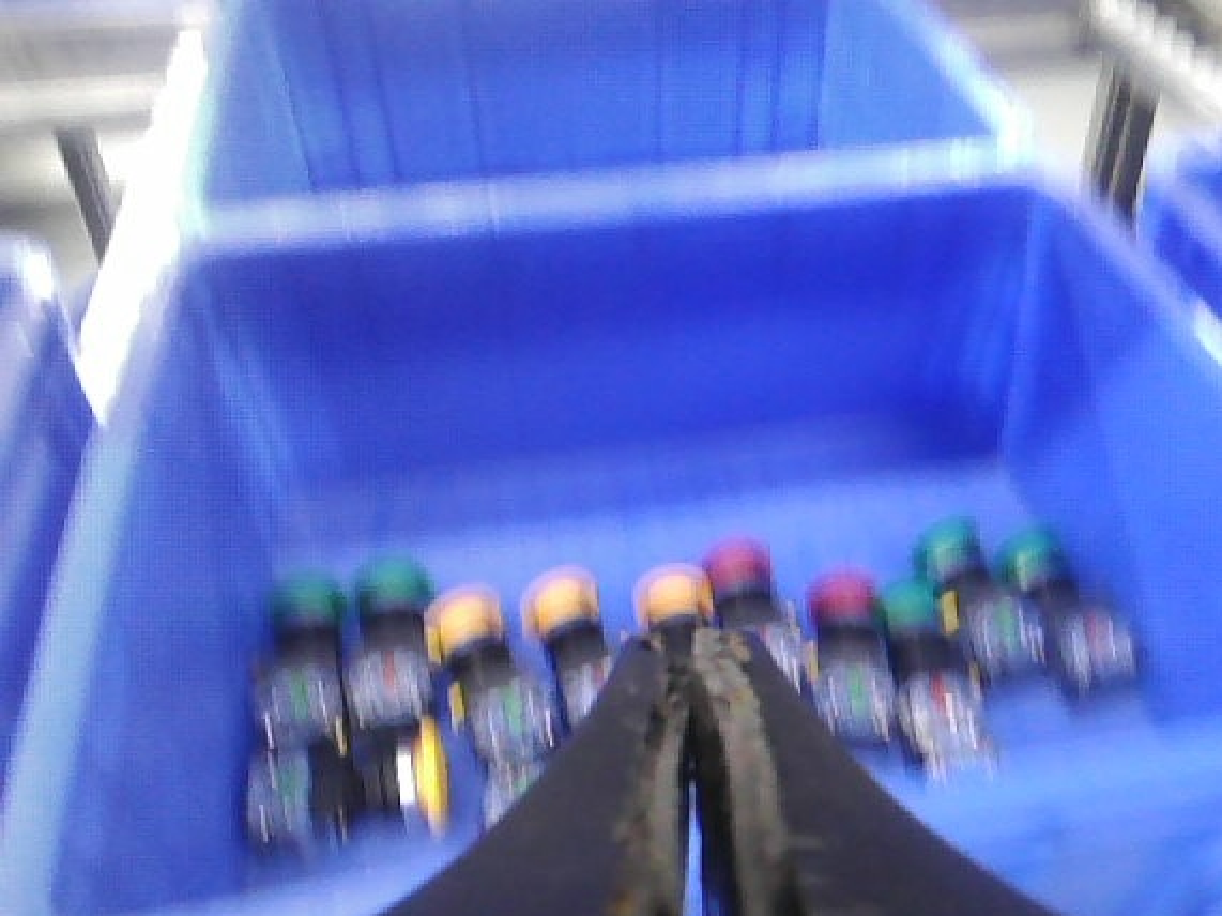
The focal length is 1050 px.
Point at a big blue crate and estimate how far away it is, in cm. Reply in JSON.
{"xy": [339, 95], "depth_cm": 76.6}
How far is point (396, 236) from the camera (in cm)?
47.9
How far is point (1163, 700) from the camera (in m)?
0.477
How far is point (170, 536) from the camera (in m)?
0.391
